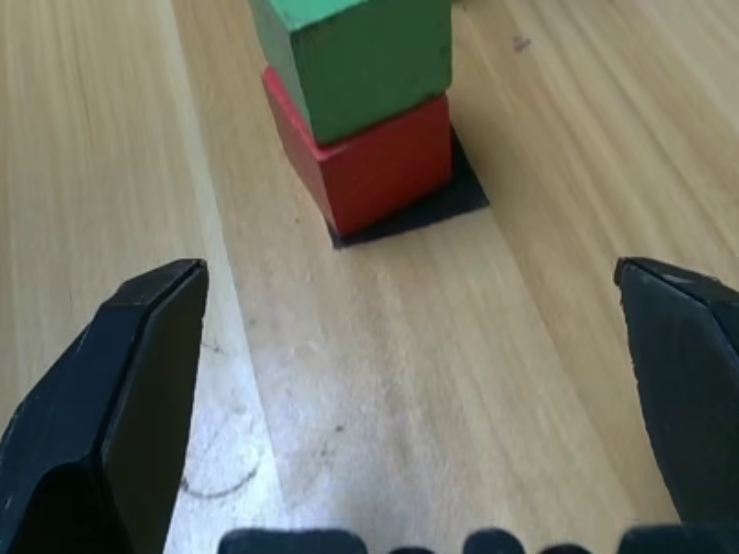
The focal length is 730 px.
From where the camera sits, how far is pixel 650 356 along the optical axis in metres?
0.114

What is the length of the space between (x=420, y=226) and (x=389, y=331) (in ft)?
0.116

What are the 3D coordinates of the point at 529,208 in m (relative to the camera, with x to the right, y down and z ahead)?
(0.047, -0.021, 0.216)

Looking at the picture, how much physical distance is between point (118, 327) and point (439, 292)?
4.77 inches

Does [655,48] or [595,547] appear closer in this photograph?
[595,547]

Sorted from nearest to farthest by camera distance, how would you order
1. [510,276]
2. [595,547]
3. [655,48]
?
[595,547]
[510,276]
[655,48]

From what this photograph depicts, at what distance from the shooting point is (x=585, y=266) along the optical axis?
20.5 cm

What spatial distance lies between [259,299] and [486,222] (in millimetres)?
71

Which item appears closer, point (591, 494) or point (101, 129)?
point (591, 494)

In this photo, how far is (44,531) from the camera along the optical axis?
0.245 feet

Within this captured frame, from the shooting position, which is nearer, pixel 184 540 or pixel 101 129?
pixel 184 540

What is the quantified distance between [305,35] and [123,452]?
0.103 meters

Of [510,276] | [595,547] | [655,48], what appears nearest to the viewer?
[595,547]

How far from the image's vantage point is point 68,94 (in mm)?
257

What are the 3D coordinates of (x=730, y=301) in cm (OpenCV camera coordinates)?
(4.9, 0.3, 10.0)

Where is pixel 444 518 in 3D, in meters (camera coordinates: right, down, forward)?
(0.018, 0.058, 0.176)

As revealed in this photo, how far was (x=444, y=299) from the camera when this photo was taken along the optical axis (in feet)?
0.670

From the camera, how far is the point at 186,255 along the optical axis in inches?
8.60

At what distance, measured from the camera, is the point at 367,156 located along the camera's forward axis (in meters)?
0.193

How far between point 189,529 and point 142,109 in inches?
5.73

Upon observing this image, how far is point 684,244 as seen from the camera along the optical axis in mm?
206

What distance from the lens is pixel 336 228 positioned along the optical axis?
21.2cm

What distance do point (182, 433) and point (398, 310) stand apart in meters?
0.103
